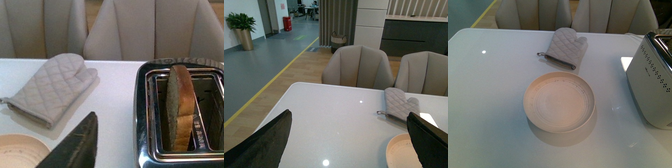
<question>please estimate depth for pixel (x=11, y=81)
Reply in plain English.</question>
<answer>73.8cm.</answer>
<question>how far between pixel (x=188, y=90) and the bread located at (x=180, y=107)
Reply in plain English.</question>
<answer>The distance is about 2.3cm.</answer>
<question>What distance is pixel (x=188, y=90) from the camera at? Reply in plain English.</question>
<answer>About 29.5cm.</answer>
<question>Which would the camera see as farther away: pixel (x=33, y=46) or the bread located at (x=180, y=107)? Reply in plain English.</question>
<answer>Pixel (x=33, y=46) is more distant.</answer>
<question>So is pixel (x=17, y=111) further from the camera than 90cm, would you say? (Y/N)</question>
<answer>N</answer>
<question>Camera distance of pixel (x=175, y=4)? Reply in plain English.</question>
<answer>About 85.4cm.</answer>
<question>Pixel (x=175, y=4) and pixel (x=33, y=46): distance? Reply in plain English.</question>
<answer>My estimate is 59.1cm.</answer>
